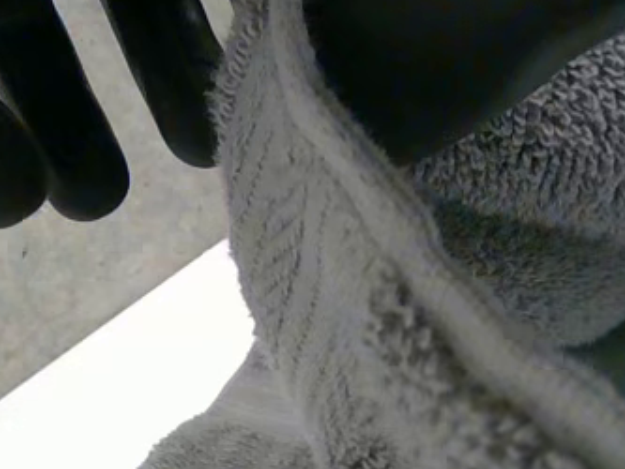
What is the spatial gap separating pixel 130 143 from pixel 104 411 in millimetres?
277

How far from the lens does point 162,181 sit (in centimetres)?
70.1

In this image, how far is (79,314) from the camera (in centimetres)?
67.6

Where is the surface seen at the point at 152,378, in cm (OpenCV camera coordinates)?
(-11.3, 10.2, 51.2)

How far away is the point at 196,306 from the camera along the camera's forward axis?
0.593 meters

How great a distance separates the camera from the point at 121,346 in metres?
0.608

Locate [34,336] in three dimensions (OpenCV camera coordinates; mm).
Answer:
(-259, 96, 661)

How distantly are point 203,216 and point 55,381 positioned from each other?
21.4 centimetres

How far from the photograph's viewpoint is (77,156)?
13.1cm

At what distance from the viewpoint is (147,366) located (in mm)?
536

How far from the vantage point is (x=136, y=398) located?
499mm

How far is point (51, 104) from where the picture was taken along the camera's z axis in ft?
0.426

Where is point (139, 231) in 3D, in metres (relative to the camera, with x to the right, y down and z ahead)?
(-0.166, -0.003, 0.695)

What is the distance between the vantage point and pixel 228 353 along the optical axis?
48.5 centimetres
